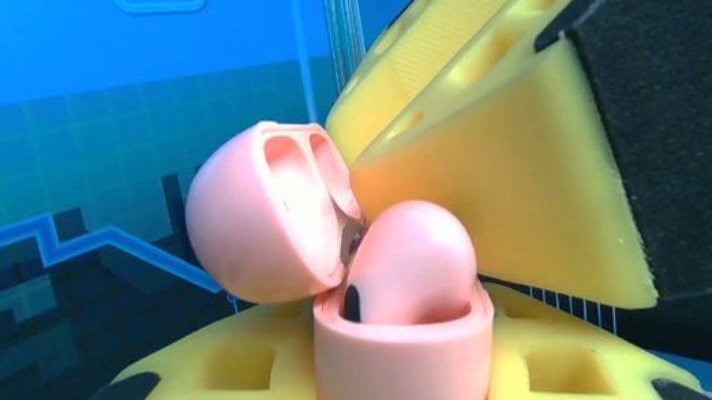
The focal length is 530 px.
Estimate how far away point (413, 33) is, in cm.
11.4
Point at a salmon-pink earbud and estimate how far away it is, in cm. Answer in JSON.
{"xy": [416, 261], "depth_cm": 6.1}
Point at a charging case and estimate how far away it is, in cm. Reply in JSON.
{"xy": [403, 378], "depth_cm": 5.4}
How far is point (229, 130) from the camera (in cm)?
66.7
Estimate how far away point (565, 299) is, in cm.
70.8
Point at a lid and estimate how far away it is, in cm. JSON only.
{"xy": [266, 213], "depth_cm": 6.3}
